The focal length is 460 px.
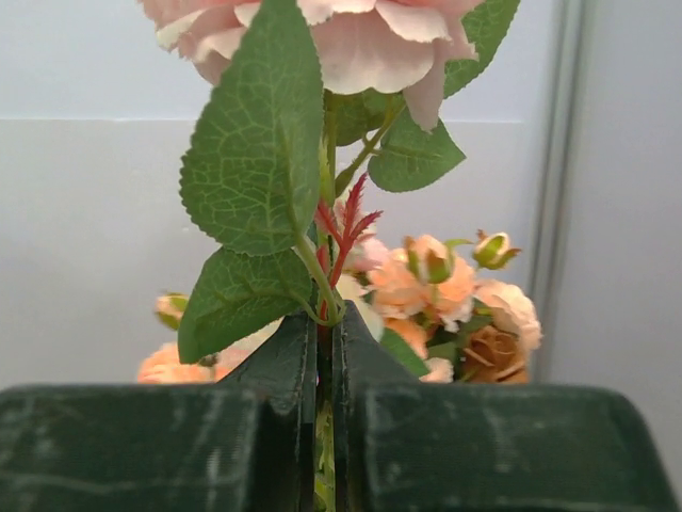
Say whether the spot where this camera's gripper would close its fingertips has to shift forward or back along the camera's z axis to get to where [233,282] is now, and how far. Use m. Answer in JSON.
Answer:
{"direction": "back", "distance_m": 0.041}

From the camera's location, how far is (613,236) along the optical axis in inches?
20.02

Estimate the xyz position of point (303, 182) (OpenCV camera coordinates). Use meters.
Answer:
(-0.008, -0.015, 0.095)

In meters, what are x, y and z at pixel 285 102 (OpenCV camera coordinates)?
(-0.010, -0.027, 0.082)

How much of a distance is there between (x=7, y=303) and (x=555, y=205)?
67.7 centimetres

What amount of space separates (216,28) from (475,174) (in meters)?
0.527

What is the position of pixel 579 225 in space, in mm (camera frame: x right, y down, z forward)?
(290, -37, 562)

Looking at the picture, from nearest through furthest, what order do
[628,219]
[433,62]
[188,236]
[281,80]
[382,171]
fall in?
[281,80] < [433,62] < [382,171] < [628,219] < [188,236]

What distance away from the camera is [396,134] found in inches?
5.38

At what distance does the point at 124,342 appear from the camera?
565mm

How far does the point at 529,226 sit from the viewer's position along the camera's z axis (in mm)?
614

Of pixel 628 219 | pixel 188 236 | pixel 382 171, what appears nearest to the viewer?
pixel 382 171

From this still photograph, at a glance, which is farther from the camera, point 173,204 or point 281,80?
point 173,204

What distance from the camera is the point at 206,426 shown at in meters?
0.032

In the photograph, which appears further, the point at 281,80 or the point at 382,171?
the point at 382,171

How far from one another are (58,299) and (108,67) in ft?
0.890

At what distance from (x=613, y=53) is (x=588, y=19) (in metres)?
0.061

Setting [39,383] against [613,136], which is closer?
[613,136]

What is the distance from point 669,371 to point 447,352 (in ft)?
0.902

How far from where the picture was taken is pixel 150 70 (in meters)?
0.498

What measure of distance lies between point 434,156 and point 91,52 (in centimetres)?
48.4

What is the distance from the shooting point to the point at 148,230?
537mm

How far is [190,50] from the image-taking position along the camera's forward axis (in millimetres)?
102

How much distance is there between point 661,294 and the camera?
0.447 m

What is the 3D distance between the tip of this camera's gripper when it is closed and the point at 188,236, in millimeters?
438

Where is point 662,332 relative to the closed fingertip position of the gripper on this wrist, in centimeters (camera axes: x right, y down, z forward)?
(31.6, 5.7, 29.7)

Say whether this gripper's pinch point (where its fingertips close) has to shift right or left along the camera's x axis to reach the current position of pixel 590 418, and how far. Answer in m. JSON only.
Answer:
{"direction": "right", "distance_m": 0.023}
